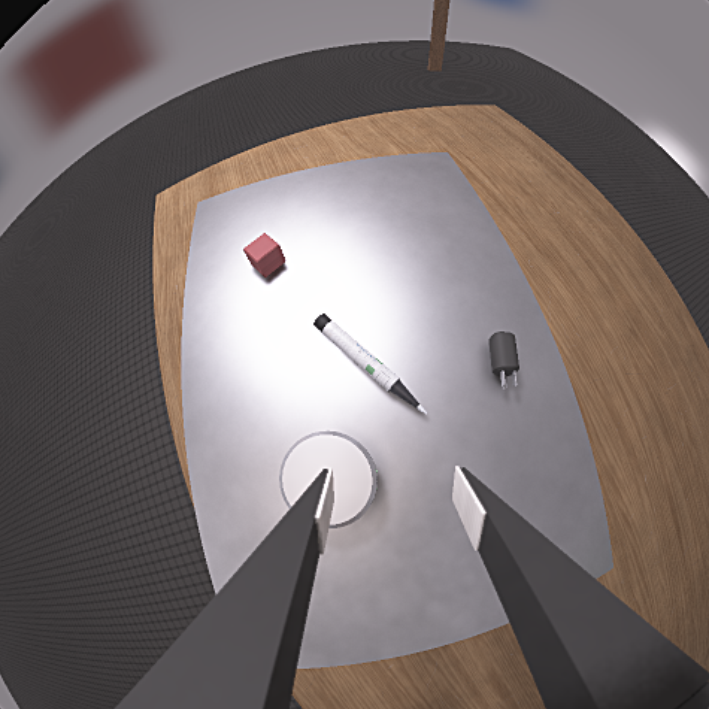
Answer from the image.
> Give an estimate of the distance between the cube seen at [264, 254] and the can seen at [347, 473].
approximately 9.9 in
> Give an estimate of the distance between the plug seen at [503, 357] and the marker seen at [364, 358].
approximately 5.4 in
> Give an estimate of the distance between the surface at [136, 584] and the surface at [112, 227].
approximately 80.8 in
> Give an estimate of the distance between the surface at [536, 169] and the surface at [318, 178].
approximately 15.2 in
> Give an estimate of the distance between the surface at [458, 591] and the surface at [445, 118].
approximately 30.7 in
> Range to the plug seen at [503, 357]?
approximately 11.0 in
